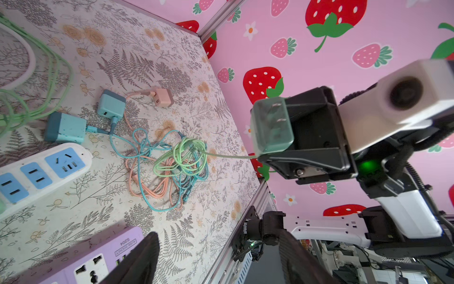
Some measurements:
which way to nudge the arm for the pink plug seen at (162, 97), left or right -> Left
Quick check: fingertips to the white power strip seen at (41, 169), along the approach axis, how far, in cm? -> 11.7 cm
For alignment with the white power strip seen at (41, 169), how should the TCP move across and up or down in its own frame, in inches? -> Left by 9.6 in, down by 1.3 in
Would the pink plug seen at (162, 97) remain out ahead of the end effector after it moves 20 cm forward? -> Yep
